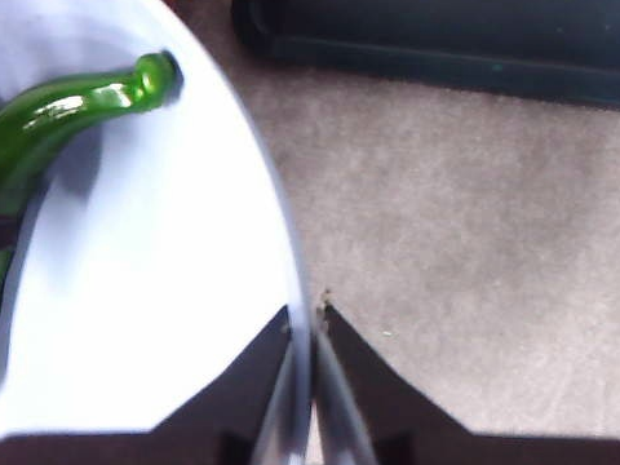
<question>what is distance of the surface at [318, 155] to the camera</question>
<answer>about 0.25 m</answer>
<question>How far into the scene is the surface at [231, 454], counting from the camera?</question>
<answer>about 0.07 m</answer>
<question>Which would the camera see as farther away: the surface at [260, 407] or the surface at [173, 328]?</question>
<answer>the surface at [173, 328]</answer>
